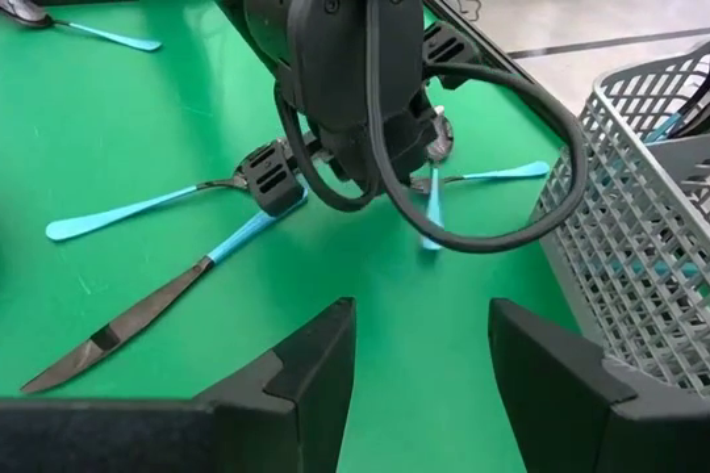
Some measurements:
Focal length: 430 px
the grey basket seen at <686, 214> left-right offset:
Right: 14.1 centimetres.
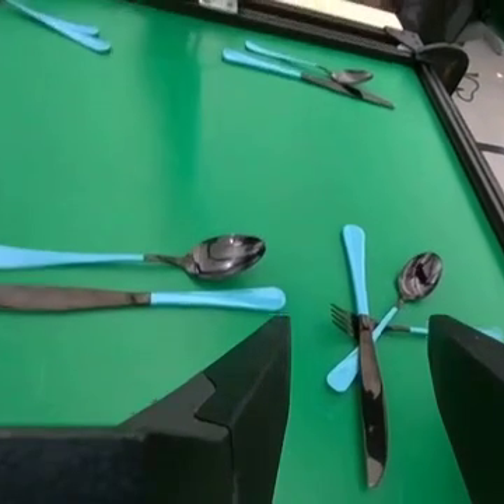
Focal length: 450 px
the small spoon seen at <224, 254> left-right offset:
Left: 8.2 centimetres.
